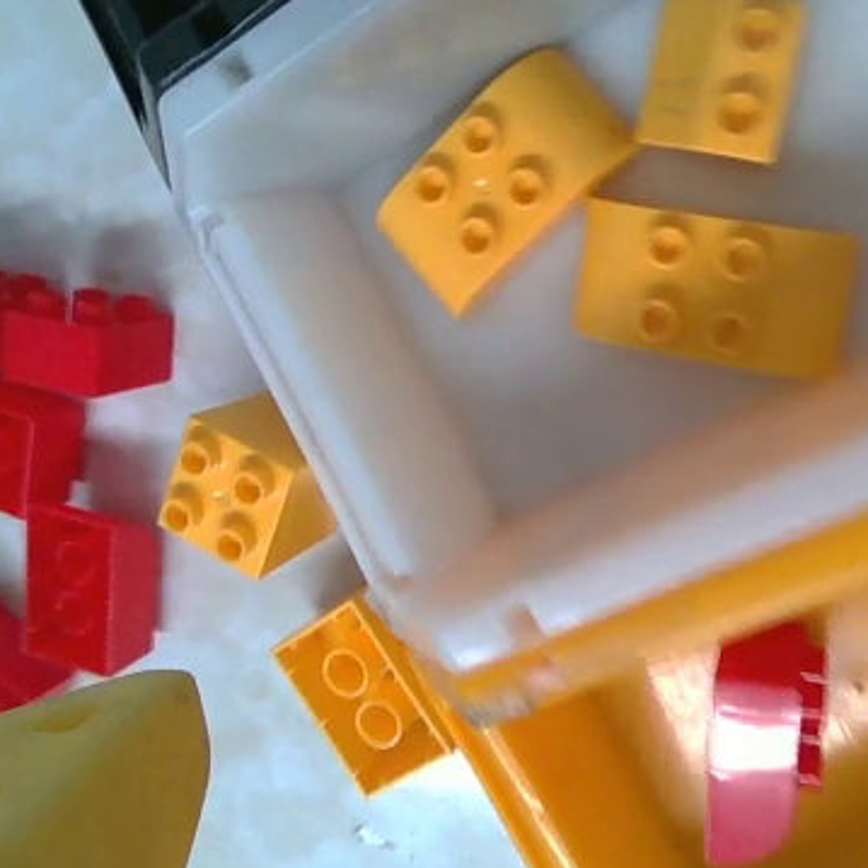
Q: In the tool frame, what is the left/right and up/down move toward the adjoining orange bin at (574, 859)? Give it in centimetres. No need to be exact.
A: 1 centimetre to the right / 12 centimetres down.
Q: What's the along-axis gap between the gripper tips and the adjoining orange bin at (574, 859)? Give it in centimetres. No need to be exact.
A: 8 centimetres.
